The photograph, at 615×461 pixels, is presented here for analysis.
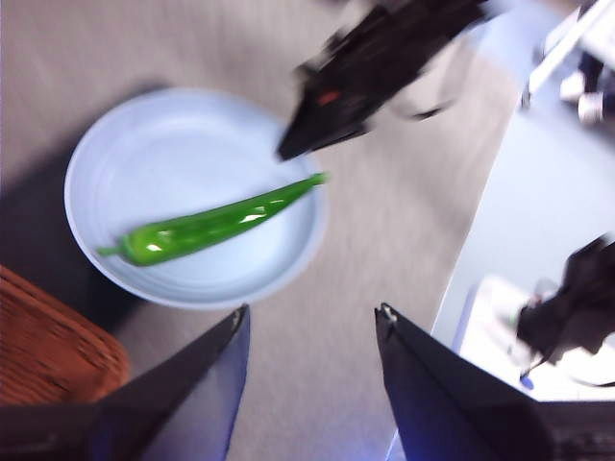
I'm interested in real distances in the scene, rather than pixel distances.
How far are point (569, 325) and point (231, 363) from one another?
0.45 meters

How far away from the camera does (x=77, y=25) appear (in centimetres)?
52.6

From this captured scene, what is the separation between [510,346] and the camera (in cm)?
50.3

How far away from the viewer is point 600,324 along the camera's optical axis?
42.7 centimetres

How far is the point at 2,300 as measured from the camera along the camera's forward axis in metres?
0.32

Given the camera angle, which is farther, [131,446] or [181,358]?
[181,358]

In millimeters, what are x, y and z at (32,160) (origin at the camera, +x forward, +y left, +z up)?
(425, 274, 68)

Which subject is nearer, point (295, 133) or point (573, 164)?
point (295, 133)

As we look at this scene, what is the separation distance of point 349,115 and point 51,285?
28.7 centimetres

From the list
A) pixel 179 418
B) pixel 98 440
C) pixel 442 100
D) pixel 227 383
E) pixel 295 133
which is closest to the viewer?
pixel 98 440

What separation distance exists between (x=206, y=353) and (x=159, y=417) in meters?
0.03

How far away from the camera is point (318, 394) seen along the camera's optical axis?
408 millimetres

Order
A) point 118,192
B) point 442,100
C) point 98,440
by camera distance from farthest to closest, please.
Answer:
point 442,100, point 118,192, point 98,440

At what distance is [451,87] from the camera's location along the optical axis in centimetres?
71.6

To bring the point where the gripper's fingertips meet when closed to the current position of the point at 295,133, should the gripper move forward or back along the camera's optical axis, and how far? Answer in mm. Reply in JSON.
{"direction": "forward", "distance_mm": 226}

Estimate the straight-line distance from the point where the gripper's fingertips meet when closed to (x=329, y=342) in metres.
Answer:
0.32

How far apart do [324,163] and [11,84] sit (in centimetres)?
35.2

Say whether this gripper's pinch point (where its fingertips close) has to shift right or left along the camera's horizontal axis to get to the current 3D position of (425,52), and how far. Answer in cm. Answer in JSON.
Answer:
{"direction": "right", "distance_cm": 8.2}

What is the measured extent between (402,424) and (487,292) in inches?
18.61

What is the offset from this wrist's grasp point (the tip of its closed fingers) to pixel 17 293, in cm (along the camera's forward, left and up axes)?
(18.1, 21.2, -1.8)

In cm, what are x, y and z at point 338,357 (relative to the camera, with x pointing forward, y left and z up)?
(43.1, -2.4, -12.5)

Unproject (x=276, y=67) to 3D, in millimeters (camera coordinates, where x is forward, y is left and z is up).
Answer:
(606, 53, 227)

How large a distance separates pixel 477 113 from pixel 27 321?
2.164ft

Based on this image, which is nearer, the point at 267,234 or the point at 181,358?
the point at 181,358

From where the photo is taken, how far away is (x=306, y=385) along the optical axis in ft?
1.34

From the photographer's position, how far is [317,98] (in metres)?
0.34

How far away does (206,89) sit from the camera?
54.6cm
